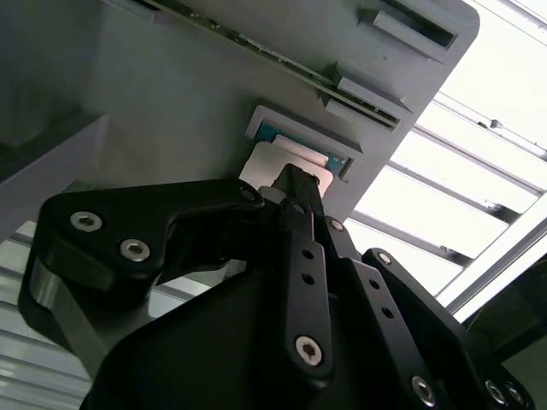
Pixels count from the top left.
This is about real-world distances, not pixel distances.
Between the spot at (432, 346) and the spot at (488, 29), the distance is 143 mm.
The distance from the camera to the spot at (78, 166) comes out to 167 mm.
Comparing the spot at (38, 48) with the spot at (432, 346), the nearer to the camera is the spot at (432, 346).
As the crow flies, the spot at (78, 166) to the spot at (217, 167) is 69 mm.
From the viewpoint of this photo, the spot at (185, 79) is 162 mm away.
